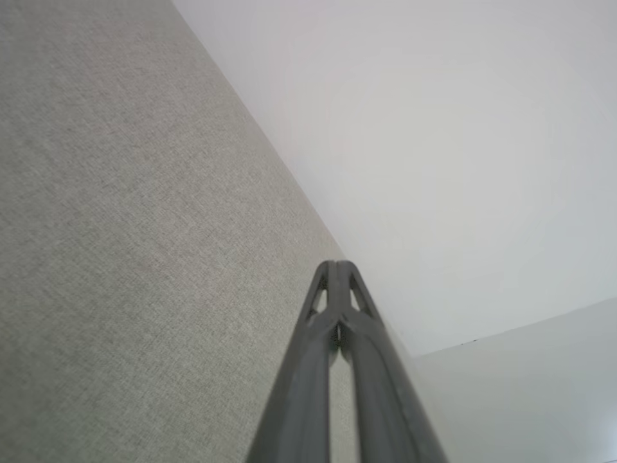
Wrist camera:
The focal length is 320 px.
Q: between the point at (444, 38) and the point at (294, 162) which is further from camera
A: point at (294, 162)
Q: Depth-wise, the point at (119, 314) or the point at (98, 72): which comes first?
A: point at (119, 314)
Q: the depth at the point at (32, 99), in inches? Digits only.
A: 7.2
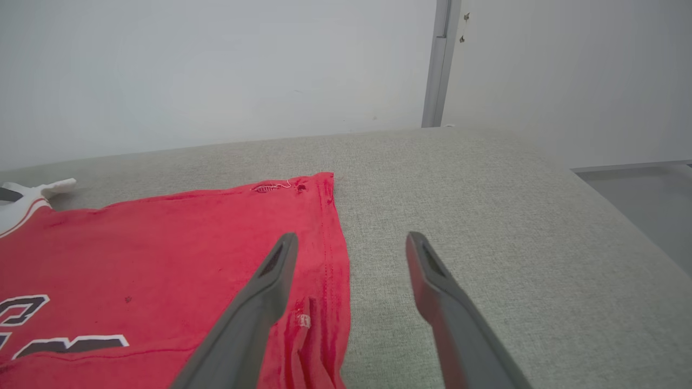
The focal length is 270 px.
Q: between the point at (509, 282) and the point at (95, 76) which is further from camera
A: point at (95, 76)
Q: Depth-wise, the point at (88, 236) or the point at (75, 24): which comes first?
A: point at (88, 236)
Q: the depth at the point at (251, 289), in inches? Digits only.
A: 3.1
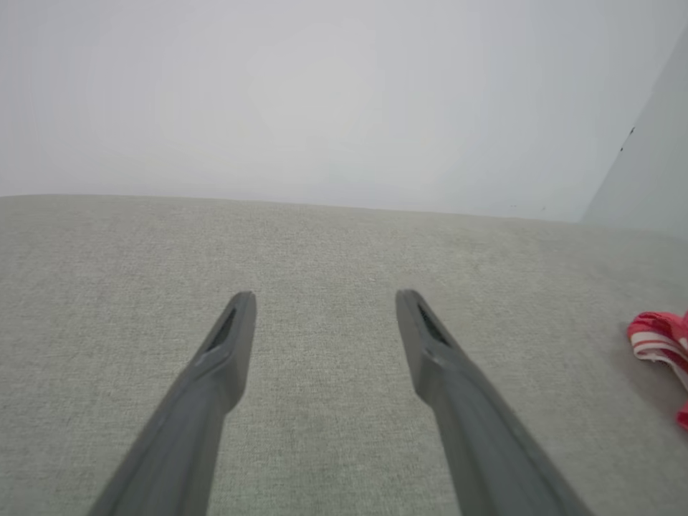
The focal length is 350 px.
Q: between the point at (29, 371) and the point at (200, 282) which is further from camera
A: point at (200, 282)
Q: Depth-wise, the point at (83, 312) or the point at (494, 45): which comes first?
A: point at (83, 312)
Q: the depth at the point at (559, 158), in inches? Digits only.
A: 27.0
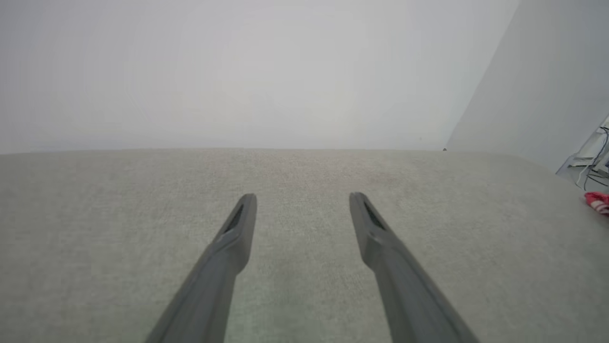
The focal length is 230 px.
Q: between the point at (477, 315) and the point at (123, 172) which is further from camera
A: point at (123, 172)
Q: Depth-wise, the point at (224, 66) or the point at (59, 224): which comes first?
A: point at (59, 224)
Q: the depth at the point at (227, 110), in inches? Digits only.
A: 19.0
